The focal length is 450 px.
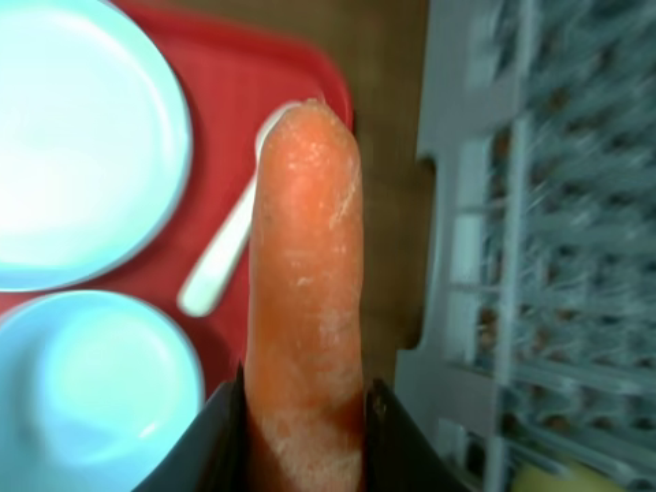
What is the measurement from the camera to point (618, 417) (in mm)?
393

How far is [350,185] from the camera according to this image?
88 millimetres

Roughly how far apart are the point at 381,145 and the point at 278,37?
111 mm

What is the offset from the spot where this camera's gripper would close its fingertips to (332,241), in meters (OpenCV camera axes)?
(0.006, -0.035, -0.011)

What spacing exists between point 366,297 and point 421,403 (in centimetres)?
8.4

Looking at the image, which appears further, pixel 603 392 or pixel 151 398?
pixel 603 392

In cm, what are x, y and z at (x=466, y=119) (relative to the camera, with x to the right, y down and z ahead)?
(9.5, -8.7, 30.8)

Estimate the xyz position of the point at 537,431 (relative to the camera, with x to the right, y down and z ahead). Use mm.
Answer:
(166, 147, 355)

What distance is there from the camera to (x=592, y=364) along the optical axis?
38.3 cm

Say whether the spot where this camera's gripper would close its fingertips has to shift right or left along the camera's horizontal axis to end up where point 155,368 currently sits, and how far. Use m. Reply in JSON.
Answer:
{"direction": "left", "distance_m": 0.105}

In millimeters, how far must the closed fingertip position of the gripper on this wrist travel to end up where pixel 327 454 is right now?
18

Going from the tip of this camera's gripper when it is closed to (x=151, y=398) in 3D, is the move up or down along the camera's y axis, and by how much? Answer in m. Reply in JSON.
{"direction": "down", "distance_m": 0.063}

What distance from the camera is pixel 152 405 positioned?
10.83 inches

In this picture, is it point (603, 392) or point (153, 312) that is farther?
point (603, 392)

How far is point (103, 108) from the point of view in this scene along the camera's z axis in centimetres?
27.5

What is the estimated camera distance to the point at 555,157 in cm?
37.0

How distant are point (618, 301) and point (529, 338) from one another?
0.343ft

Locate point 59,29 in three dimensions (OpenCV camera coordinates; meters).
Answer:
(-0.167, -0.135, 0.266)

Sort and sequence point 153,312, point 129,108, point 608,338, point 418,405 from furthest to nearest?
point 608,338, point 418,405, point 129,108, point 153,312

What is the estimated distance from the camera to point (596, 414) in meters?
0.385

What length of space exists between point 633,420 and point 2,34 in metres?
0.563

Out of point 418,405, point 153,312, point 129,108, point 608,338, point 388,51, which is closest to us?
point 153,312

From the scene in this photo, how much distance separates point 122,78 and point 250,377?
262 mm

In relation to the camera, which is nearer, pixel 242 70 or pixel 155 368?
pixel 155 368

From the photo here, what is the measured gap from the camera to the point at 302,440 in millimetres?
77

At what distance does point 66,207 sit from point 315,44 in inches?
8.36

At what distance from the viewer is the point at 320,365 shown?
0.264ft
